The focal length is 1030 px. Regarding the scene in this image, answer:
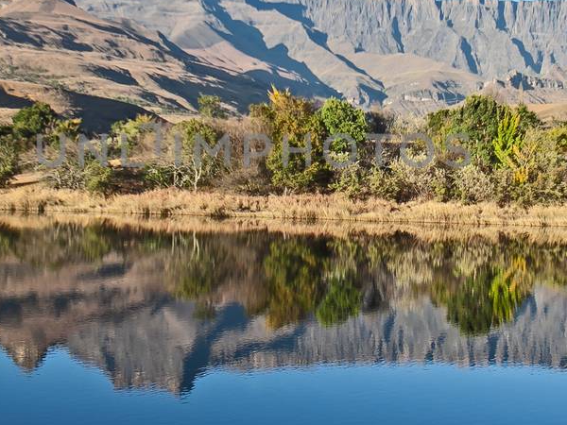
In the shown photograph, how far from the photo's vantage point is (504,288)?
25.9 meters

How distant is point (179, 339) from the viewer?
2000cm

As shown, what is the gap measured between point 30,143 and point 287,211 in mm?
17065

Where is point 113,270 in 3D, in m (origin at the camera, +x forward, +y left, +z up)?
(28.04, 4.62, -1.57)

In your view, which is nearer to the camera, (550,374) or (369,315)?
(550,374)

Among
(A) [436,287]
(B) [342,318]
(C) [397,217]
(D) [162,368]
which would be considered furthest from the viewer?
(C) [397,217]

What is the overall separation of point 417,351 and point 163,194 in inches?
1068

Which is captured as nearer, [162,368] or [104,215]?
[162,368]

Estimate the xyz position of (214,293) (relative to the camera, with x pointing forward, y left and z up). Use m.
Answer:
(25.03, 1.66, -1.94)

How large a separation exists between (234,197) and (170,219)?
3836 millimetres

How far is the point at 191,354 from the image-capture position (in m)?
18.9

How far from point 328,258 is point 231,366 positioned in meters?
13.7

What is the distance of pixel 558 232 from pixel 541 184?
202 inches

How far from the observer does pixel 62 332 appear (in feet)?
65.9

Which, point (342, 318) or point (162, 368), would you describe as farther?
point (342, 318)

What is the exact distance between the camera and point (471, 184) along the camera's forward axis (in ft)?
145

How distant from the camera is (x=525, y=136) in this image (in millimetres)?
46595

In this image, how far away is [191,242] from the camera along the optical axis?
115 feet

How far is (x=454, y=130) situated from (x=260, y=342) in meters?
33.0

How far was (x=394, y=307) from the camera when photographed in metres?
23.2

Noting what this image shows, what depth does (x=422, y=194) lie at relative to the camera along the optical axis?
45356mm

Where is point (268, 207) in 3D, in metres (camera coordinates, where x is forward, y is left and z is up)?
(43.42, 0.63, 0.23)

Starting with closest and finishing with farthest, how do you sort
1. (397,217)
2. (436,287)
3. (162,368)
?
(162,368) < (436,287) < (397,217)
